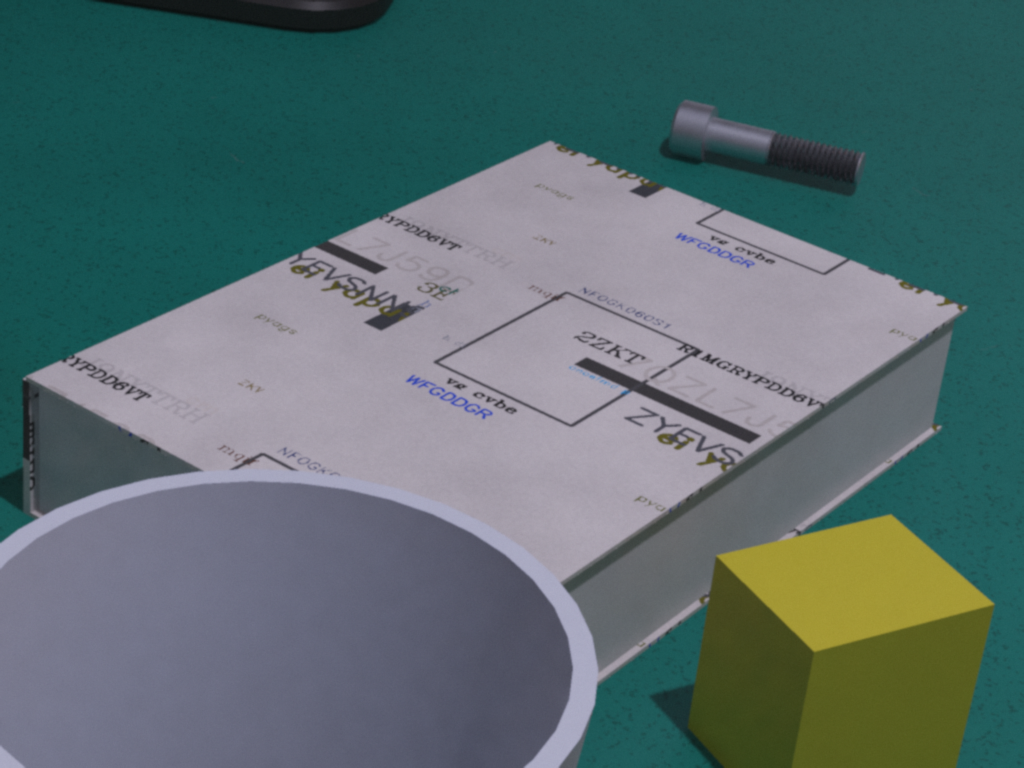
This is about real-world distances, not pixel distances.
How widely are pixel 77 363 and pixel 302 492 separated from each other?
16.9 centimetres

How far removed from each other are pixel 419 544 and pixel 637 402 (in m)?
0.17

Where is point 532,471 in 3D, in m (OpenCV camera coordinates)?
(0.004, 0.017, 0.449)

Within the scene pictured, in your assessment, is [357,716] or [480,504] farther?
[480,504]

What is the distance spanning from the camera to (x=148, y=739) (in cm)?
31.9

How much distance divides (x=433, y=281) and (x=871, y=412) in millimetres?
99

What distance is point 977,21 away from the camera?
2.574 ft

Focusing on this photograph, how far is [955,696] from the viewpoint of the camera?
0.42 m

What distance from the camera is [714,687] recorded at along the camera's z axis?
427 mm

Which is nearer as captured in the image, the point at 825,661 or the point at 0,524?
the point at 825,661

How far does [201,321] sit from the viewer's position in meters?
0.49

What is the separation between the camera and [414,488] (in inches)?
17.31

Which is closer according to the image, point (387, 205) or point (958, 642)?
point (958, 642)

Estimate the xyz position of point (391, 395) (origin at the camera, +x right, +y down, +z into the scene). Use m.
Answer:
(-0.024, 0.002, 0.469)

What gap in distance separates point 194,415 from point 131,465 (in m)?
0.01

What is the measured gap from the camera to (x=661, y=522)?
17.53 inches

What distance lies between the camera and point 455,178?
0.64 meters
